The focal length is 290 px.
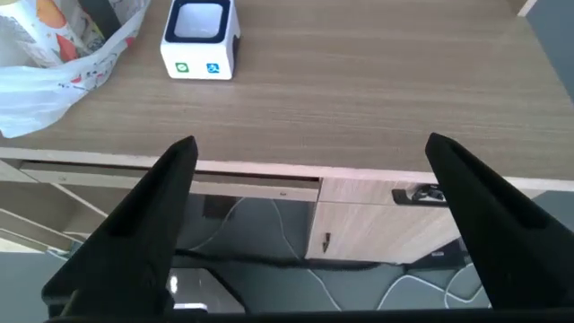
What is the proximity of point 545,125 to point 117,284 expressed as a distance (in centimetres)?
55.5

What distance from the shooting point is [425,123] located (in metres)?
0.42

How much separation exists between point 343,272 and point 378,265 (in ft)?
0.44

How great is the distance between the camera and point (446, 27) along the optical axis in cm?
53.2

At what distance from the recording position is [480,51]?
0.50 meters

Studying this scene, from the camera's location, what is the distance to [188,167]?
0.368 feet

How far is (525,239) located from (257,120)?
0.36 meters

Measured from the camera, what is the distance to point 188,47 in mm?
405

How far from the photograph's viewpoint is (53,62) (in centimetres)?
41.1

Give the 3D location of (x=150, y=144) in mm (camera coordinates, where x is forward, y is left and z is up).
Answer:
(389, 181, 20)

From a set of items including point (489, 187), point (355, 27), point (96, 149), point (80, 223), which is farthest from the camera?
point (80, 223)

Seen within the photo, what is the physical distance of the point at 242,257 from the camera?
1009mm

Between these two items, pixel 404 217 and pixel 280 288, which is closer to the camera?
pixel 404 217

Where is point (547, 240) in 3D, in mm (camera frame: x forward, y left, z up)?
(69, -62, -20)

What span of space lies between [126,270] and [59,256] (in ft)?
4.09

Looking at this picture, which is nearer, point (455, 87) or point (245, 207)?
point (455, 87)

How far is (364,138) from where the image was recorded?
1.318 feet

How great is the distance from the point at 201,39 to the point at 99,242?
1.284 ft

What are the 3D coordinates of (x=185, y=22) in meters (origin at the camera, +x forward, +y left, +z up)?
(0.426, 0.148, 0.199)

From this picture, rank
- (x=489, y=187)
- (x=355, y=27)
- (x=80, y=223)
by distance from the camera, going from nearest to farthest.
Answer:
1. (x=489, y=187)
2. (x=355, y=27)
3. (x=80, y=223)

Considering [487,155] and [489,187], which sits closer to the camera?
[489,187]

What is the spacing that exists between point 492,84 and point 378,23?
218 mm

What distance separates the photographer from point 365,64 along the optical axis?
47.7 centimetres
